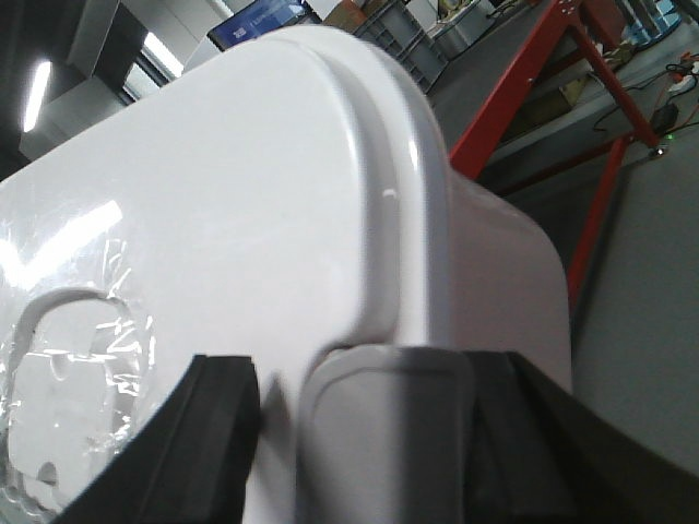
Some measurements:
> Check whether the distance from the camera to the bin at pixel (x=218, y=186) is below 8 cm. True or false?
False.
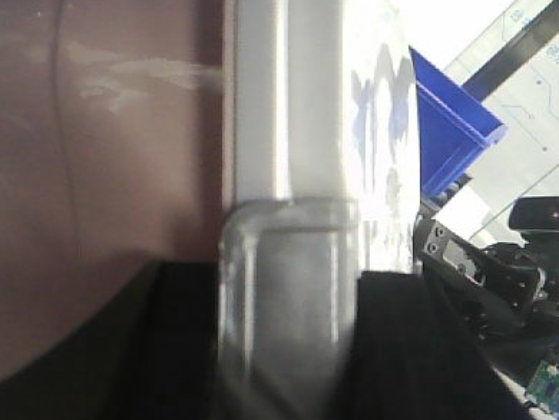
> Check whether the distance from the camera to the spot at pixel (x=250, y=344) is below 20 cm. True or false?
True.
